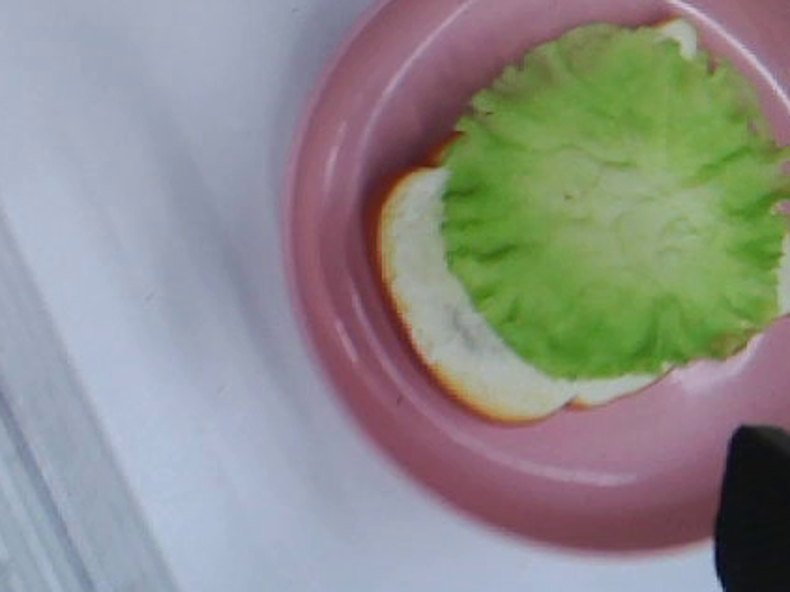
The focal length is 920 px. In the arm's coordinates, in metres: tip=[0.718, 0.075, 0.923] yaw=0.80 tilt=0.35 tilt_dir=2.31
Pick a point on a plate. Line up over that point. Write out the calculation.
Plate: at (620, 474)
Spot straight below the gripper: (323, 344)
Gap right in the image ≈ 0.103 m
Gap up in the image ≈ -0.045 m
Image right, in the arm's axes = (cos(yaw), sin(yaw)) = (cos(0.80), sin(0.80)) = (0.697, 0.717)
Image up, in the arm's axes = (-sin(yaw), cos(yaw)) = (-0.717, 0.697)
Move = gap right × image right + gap up × image up = 0.103 × (0.697, 0.717) + (-0.045) × (-0.717, 0.697) = (0.104, 0.042) m
Target = tip + move = (0.718, 0.075) + (0.104, 0.042) = (0.822, 0.117) m
Distance to move = √(0.104² + 0.042²) = 0.112 m
Lined up to begin with (within 0.02 m)? 0.112 ≥ 0.02, so no
